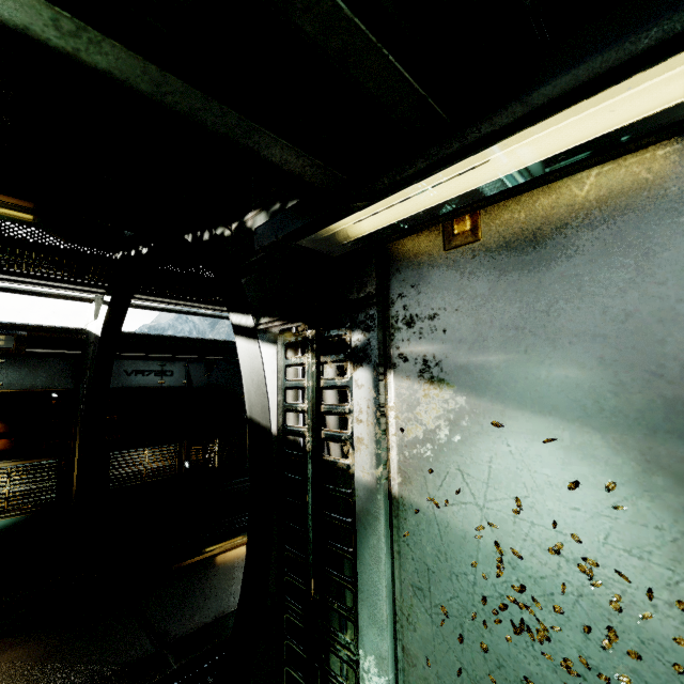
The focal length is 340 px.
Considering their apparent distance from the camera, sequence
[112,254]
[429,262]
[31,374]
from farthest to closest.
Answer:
[31,374], [112,254], [429,262]

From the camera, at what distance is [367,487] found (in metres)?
1.43

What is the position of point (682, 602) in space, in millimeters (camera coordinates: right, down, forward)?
(716, 547, 719)

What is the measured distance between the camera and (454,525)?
1187 mm

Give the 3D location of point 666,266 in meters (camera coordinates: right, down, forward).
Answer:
(0.81, -0.19, 0.85)

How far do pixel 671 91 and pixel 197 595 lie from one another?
553 centimetres

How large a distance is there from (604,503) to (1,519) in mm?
8062

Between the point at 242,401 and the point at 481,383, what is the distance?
858 cm

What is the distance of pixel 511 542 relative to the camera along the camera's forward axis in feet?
3.47

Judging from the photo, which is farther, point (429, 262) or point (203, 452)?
point (203, 452)

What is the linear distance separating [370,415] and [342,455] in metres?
0.29

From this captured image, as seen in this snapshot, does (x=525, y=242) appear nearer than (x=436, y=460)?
Yes

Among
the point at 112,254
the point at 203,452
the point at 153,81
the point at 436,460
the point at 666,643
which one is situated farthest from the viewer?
the point at 203,452

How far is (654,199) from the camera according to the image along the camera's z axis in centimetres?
88

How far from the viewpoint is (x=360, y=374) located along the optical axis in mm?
1503

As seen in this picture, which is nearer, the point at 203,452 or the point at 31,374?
the point at 31,374

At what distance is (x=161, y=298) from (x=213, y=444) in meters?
3.88

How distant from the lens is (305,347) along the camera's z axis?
6.03ft

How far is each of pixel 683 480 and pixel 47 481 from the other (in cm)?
822

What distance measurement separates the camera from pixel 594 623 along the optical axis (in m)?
0.90

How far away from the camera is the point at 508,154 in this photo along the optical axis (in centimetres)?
99

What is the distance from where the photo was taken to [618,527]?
0.88m

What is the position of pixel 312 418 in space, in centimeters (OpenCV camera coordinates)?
(-15, 39, 175)
